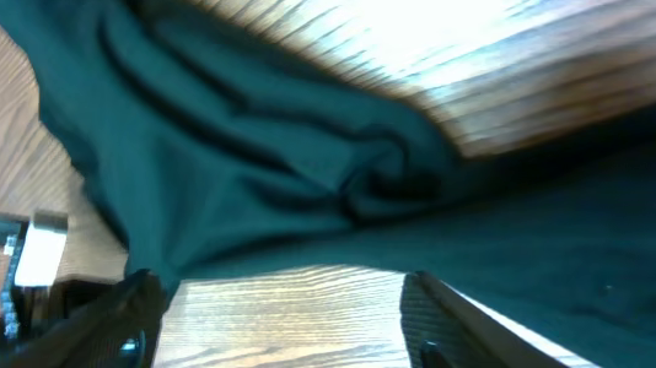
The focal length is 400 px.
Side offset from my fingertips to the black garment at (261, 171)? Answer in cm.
Looks like 1.2 centimetres left.
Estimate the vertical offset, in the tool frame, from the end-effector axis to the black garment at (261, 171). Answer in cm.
It's 3.9 centimetres down.
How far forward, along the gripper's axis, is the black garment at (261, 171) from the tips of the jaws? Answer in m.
0.134 metres in the pointing direction.
